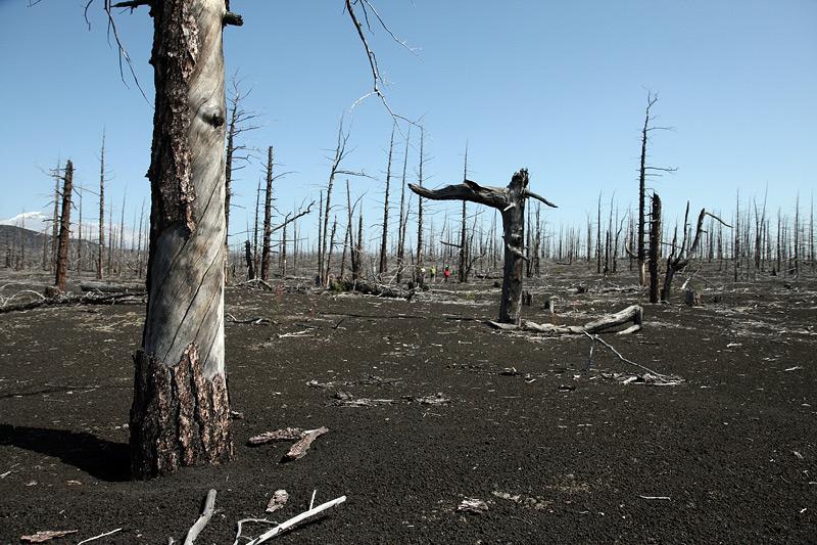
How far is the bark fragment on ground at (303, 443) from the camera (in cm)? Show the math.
Opposite edges: (321, 427), (288, 460)
Real size: about 32.1 cm
Size in pixels = sqrt((321 - 288)^2 + (460 - 427)^2) = 47 px
Focal length: about 490 px
Depth = focal length * real size / size in pixels = 490 * 32.1 / 47 = 334.7 cm
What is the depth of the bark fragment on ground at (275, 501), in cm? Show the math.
Opposite edges: (284, 489), (270, 513)
Real size: about 14.7 cm
Size in pixels = sqrt((284 - 270)^2 + (513 - 489)^2) = 28 px
Depth = focal length * real size / size in pixels = 490 * 14.7 / 28 = 257.2 cm
